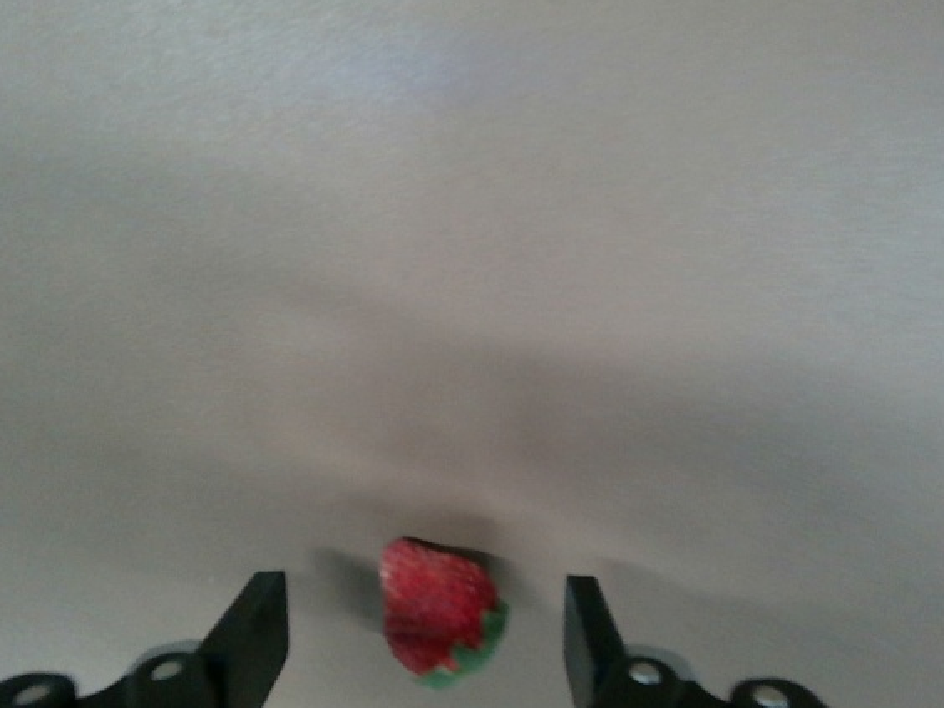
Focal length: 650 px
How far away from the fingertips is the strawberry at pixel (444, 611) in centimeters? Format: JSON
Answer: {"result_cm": 0.8}
